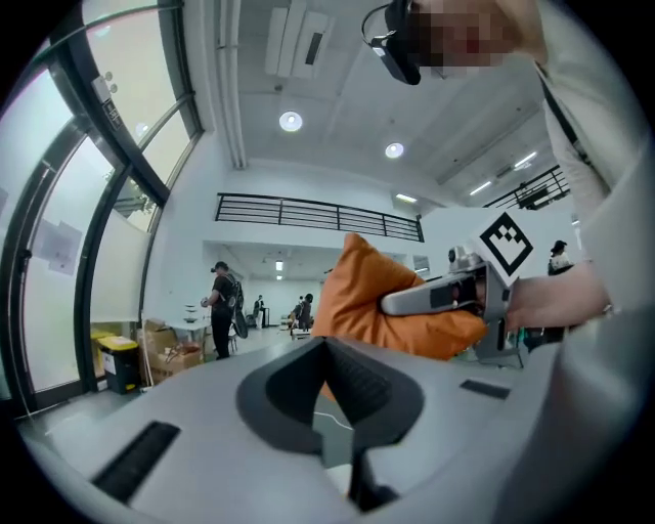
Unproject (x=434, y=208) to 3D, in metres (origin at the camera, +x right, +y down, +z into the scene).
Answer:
(5.031, -2.543, 6.125)

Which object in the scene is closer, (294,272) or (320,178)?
(320,178)

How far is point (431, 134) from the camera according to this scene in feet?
11.729

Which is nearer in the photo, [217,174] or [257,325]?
[217,174]

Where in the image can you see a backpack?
(237, 295)

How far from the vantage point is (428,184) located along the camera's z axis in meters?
5.510

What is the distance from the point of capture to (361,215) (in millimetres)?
4182

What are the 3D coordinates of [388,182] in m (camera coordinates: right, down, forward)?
(2.125, -2.750, 4.743)

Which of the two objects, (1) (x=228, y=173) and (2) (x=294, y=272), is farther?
(2) (x=294, y=272)

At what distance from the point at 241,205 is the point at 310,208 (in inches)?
67.29

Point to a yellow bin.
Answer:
(121, 360)

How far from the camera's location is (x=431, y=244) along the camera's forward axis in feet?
13.981

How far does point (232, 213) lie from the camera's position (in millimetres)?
3176

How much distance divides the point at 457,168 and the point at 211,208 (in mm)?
8581

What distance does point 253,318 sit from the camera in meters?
6.413

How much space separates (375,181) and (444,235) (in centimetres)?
278.1

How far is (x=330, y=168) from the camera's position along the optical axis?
4.149 m

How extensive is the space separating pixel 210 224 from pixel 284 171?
245.6 centimetres

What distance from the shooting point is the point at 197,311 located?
2.109 m
